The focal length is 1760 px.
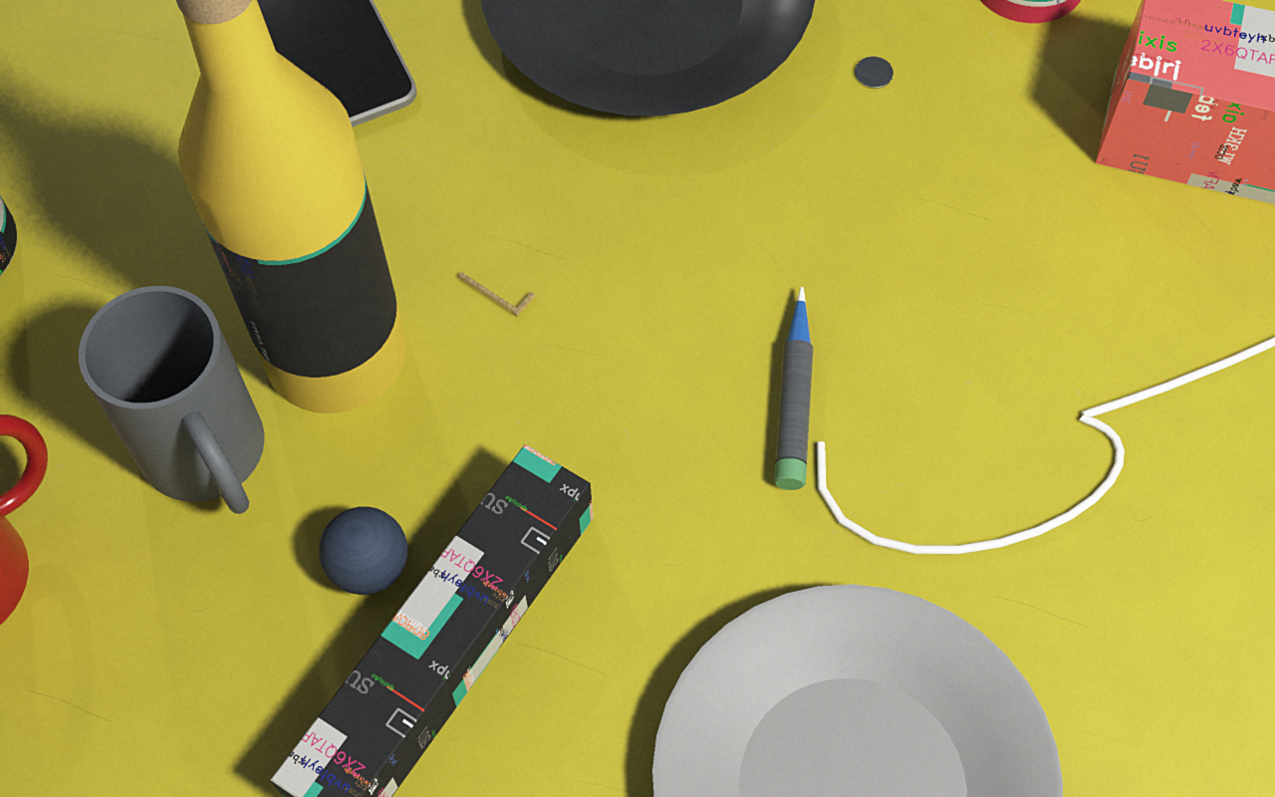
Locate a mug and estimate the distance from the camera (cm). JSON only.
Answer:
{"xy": [158, 365], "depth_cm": 88.7}

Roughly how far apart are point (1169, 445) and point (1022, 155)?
0.189 metres

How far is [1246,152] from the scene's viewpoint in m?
0.938

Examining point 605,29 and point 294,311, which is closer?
point 294,311

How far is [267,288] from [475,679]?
0.211m

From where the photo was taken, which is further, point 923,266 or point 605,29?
point 605,29

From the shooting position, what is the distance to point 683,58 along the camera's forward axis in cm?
101.5

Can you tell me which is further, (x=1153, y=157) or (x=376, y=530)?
(x=1153, y=157)

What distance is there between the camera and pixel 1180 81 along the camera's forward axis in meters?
0.913

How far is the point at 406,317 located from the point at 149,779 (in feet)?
0.891

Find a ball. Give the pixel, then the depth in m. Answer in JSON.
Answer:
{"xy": [363, 550], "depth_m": 0.836}

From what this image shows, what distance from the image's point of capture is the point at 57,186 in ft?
3.227

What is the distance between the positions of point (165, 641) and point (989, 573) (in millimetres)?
406

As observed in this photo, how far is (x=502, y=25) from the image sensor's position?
1.008 m

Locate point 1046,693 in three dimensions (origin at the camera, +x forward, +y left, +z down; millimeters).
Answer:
(843, -196, 141)

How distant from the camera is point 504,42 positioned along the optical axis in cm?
100.0

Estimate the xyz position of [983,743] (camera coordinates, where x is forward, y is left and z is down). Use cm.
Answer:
(82.3, -16.2, 16.1)

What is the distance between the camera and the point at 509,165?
0.987 m

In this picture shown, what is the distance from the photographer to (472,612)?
81.8 cm
